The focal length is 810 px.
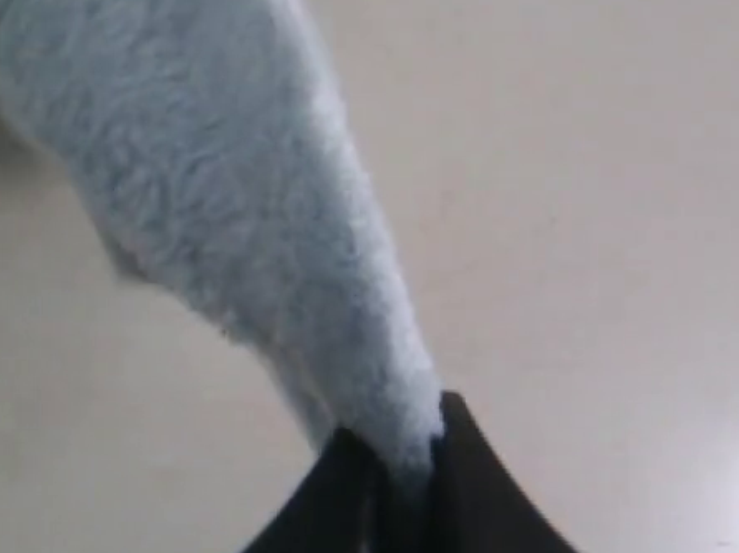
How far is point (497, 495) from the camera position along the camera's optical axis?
8.9cm

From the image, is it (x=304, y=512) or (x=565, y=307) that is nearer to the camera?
(x=304, y=512)

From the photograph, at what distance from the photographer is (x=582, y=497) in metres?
0.31

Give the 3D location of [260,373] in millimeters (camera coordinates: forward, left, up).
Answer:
(242, 32, -28)

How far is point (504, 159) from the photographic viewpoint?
296 millimetres

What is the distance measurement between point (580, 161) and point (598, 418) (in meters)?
0.10

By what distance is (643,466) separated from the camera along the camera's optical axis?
33.0cm

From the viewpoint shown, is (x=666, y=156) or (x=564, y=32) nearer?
(x=564, y=32)

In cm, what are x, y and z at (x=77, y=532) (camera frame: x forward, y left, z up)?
(21.3, 7.3, -6.4)

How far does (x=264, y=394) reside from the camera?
0.24 meters

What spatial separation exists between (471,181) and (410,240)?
0.04 meters

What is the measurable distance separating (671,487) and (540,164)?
0.479 ft

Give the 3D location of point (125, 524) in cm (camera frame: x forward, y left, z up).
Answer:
(21.9, 6.3, -6.4)

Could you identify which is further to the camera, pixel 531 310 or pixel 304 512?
pixel 531 310

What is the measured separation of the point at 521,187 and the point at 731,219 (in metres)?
0.13

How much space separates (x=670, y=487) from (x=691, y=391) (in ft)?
0.14

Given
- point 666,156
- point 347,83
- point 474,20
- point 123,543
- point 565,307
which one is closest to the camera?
point 123,543

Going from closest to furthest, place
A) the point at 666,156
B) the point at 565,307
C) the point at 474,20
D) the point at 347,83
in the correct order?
the point at 347,83
the point at 474,20
the point at 565,307
the point at 666,156

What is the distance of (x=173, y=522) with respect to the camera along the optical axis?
0.23 m

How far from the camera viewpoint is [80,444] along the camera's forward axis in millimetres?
215

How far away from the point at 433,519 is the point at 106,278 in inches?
5.84

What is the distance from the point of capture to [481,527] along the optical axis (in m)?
0.08

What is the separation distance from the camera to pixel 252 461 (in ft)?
0.79
